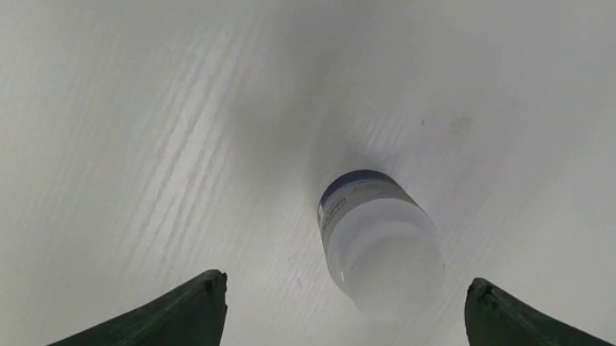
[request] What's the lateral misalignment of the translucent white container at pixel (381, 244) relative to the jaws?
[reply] right 0.014 metres
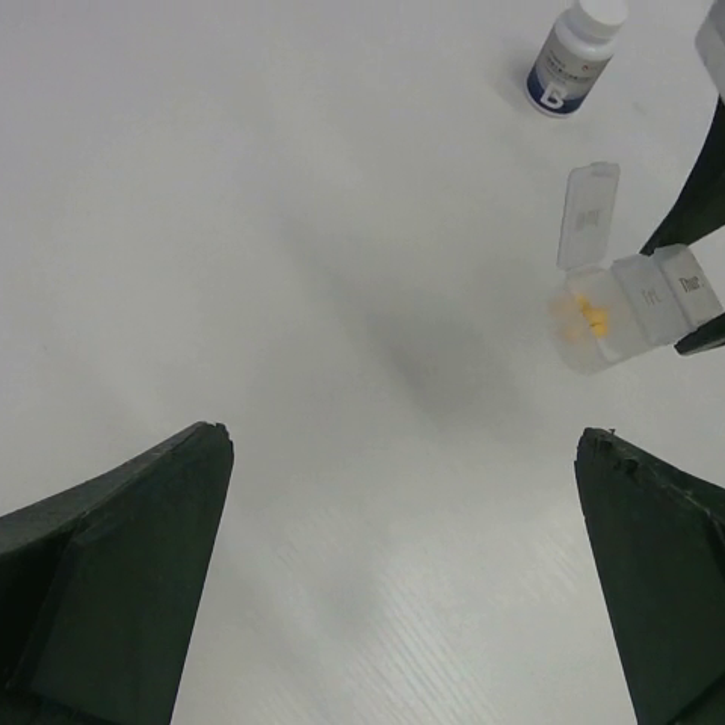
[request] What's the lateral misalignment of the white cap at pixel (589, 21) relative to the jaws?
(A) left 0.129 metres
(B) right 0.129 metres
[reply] B
